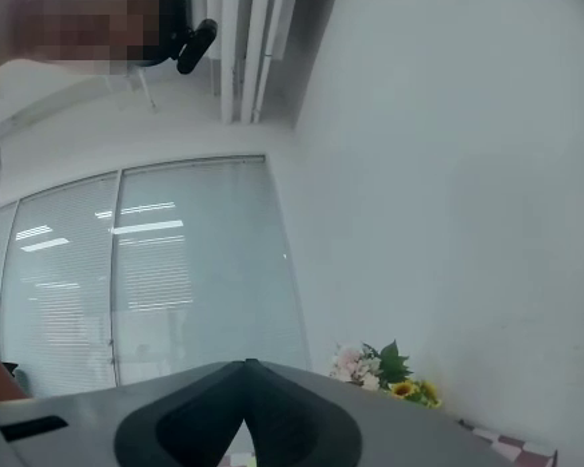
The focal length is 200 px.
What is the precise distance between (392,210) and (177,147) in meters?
1.40

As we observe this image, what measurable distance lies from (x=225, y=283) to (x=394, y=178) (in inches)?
36.70

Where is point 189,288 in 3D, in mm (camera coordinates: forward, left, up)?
(956, 544, -289)

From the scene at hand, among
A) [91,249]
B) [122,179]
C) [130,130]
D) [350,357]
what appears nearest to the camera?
[350,357]

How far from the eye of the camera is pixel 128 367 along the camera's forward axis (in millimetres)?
685

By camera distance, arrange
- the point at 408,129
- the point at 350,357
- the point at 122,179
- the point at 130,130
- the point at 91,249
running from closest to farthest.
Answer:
1. the point at 350,357
2. the point at 408,129
3. the point at 91,249
4. the point at 122,179
5. the point at 130,130

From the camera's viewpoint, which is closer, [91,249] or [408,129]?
[408,129]

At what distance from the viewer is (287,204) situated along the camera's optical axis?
51.92 inches

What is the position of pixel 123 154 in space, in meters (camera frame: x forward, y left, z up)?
(1.145, 1.198, 0.638)

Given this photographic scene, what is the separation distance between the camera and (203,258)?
1043 millimetres

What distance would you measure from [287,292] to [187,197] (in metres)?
0.85

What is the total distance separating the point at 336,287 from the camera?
1.18 metres

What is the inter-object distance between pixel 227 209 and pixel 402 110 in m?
1.01

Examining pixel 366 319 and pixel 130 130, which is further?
pixel 130 130

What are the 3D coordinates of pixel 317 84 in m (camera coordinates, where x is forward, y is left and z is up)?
(1.202, -0.197, 0.951)

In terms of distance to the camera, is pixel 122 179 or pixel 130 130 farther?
pixel 130 130

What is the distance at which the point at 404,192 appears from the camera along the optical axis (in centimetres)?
74.2

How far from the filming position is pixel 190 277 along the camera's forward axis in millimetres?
981

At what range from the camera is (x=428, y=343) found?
0.62 m

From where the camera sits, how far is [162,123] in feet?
4.39

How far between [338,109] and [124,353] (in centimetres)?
174.2

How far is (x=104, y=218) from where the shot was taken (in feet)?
3.08

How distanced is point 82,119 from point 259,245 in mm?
2094
